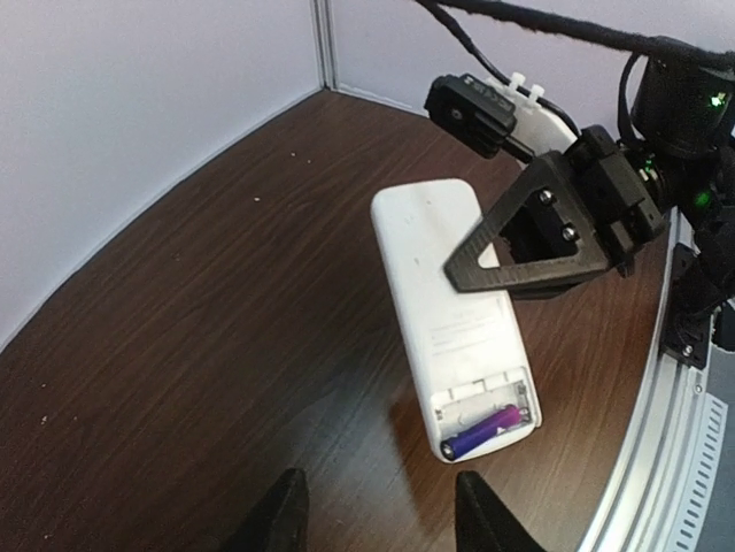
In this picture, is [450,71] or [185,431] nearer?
[185,431]

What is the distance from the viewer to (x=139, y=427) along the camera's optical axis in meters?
0.331

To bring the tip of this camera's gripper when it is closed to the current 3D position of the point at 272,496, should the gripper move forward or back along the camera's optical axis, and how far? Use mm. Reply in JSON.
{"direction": "back", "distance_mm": 17}

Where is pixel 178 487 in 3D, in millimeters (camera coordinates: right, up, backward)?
(-187, -187, -298)

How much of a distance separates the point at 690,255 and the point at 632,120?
0.380m

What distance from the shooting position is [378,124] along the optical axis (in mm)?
635

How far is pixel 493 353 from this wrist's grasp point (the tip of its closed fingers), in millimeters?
93

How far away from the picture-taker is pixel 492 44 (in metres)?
0.541

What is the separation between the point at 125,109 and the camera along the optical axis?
0.463 meters

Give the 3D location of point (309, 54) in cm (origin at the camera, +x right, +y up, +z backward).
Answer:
(-14.4, 49.1, -70.8)

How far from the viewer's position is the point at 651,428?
0.309 m

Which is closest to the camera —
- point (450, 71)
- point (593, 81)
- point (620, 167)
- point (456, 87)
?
point (620, 167)

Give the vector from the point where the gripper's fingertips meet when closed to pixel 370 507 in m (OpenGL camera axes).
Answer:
(-0.007, -0.132, -0.197)

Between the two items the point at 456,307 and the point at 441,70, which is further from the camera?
the point at 441,70

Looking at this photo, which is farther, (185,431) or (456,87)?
(185,431)

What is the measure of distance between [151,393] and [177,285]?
14.4 cm

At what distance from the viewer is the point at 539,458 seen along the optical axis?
0.306 meters

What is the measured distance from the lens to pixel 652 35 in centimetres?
36.8

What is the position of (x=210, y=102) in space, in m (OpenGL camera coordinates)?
(-0.293, 0.324, -0.585)

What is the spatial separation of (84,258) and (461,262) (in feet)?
1.925

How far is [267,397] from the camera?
35.3 cm

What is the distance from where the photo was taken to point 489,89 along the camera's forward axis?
0.194 meters

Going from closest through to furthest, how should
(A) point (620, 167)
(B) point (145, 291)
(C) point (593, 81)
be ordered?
1. (A) point (620, 167)
2. (B) point (145, 291)
3. (C) point (593, 81)

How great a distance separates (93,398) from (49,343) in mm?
138

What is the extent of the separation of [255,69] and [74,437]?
66.1 cm

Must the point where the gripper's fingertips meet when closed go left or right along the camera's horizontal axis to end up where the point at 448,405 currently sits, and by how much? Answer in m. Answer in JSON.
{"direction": "right", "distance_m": 0.030}

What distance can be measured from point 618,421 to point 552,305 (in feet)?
0.484
